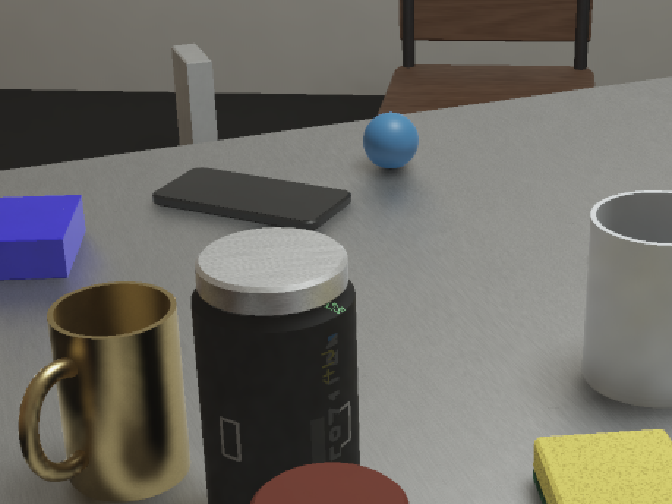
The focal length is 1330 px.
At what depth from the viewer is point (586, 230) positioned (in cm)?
99.1

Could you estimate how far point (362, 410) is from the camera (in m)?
0.76

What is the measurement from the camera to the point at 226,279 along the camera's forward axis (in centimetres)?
59.3

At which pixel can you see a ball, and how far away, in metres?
(390, 141), 1.093 metres

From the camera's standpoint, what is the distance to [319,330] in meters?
0.60

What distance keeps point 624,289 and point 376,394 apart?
0.16m

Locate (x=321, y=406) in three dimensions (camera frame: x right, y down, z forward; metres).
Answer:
(-0.007, 0.071, 0.611)

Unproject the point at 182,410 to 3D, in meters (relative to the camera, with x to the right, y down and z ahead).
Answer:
(-0.081, 0.084, 0.695)

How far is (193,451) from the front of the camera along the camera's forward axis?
2.390 feet

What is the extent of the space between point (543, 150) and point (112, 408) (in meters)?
0.59

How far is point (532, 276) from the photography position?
0.92 m

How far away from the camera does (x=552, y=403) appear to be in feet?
2.51

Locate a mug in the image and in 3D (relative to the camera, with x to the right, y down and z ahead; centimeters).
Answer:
(658, 298), at (17.7, 2.5, 72.9)

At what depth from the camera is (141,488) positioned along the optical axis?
2.250ft
